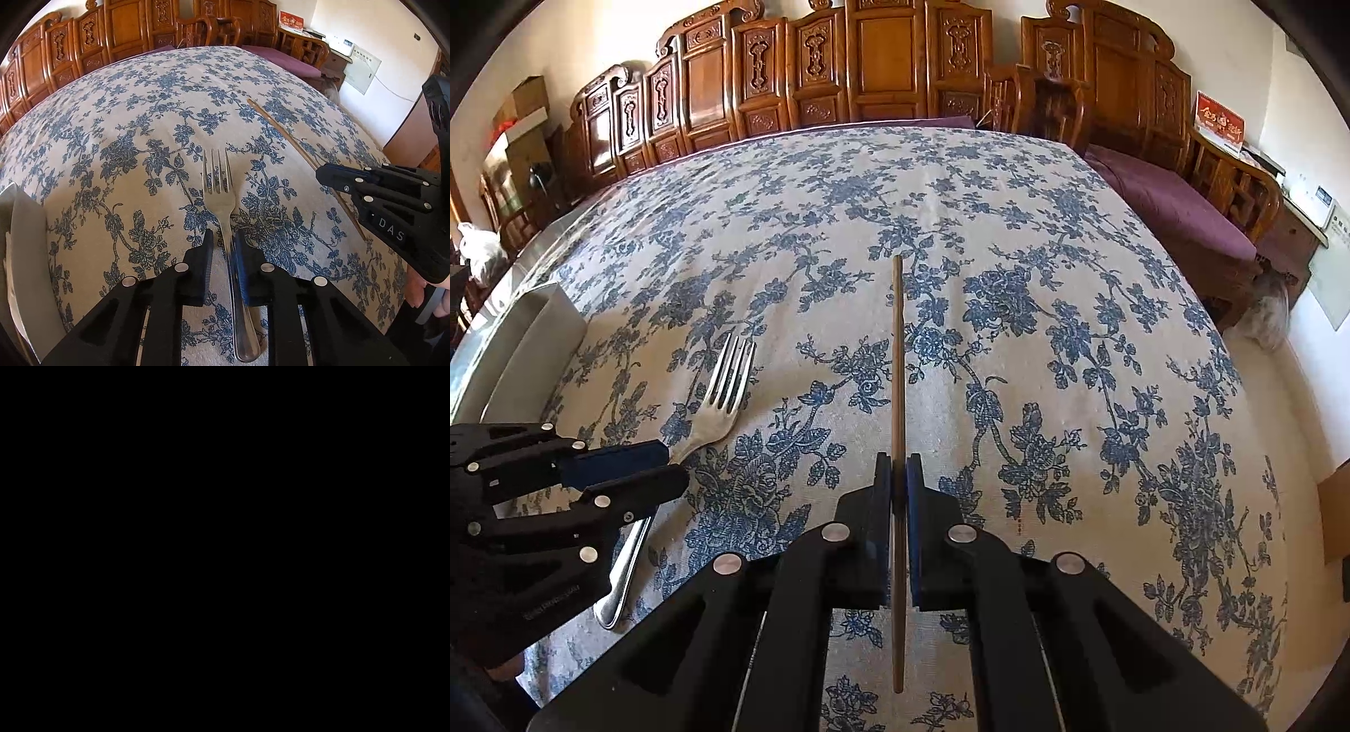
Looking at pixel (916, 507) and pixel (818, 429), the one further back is pixel (818, 429).
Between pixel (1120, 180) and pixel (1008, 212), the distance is 57.9 centimetres.
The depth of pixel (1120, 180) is 56.6 centimetres.
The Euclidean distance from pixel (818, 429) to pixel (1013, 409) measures 9.4 centimetres.
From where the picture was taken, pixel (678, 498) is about 13.7 centimetres away.
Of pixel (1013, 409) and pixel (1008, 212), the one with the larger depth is pixel (1008, 212).
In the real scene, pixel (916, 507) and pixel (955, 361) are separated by 10.1 centimetres, point to point.
